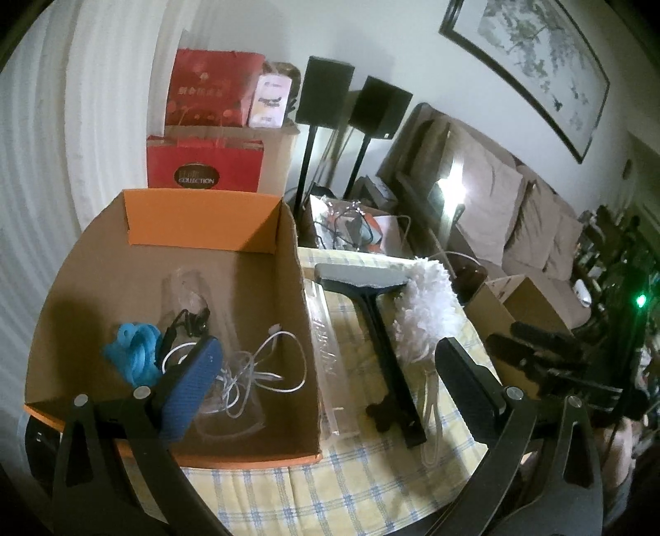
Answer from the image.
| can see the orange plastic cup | No. |
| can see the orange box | Yes. |
